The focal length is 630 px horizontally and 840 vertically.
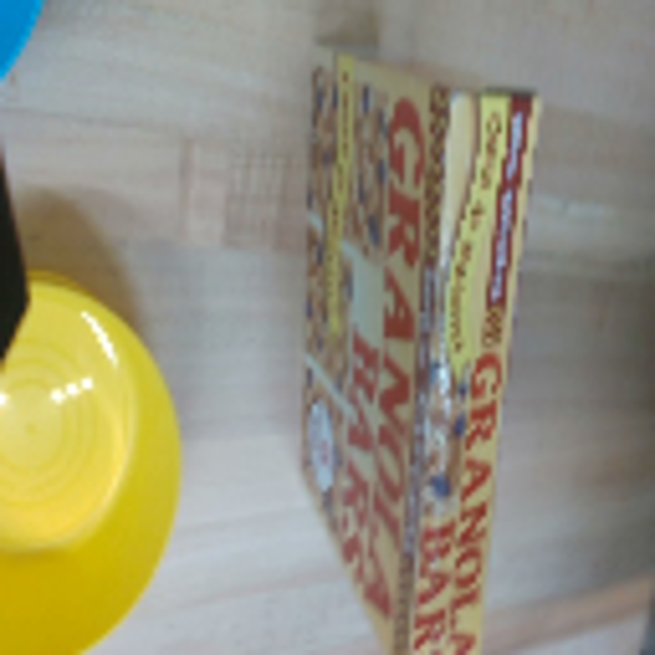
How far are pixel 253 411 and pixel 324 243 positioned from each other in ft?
0.26

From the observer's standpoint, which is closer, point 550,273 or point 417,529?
point 417,529

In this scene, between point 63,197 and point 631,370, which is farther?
point 631,370

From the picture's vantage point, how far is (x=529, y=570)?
461 millimetres

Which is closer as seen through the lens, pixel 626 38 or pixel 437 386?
pixel 437 386

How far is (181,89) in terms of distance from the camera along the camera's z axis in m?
0.28

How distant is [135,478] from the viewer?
0.30m

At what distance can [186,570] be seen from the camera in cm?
33.6

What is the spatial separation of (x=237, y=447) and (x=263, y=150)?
116 millimetres

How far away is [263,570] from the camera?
0.36m

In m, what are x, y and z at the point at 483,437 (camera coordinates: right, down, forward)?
(0.058, 0.031, 0.238)

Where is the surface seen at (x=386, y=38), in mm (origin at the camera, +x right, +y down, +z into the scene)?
(28, -106, 313)

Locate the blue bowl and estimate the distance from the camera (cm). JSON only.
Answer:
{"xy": [12, 33], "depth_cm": 22.0}

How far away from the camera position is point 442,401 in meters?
0.23

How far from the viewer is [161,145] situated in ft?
0.91

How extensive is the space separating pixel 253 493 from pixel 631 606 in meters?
0.36

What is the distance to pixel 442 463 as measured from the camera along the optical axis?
0.23 metres

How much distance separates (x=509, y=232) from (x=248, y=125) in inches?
5.17
